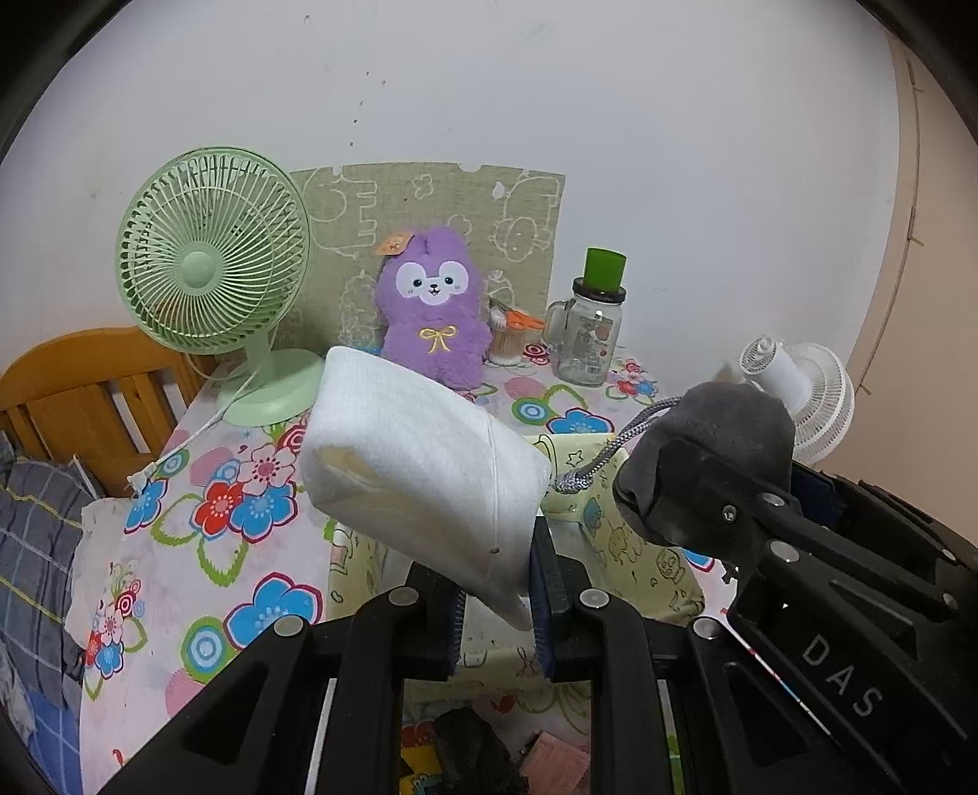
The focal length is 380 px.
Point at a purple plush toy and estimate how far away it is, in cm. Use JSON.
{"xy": [429, 288], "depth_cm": 42.9}
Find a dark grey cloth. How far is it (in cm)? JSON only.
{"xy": [745, 426], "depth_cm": 10.0}
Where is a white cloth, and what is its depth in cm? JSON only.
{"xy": [422, 470], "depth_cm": 7.7}
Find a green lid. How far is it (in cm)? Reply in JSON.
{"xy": [602, 266], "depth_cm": 42.2}
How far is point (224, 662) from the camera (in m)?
0.182
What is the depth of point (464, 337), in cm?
45.0
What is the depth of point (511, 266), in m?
0.526
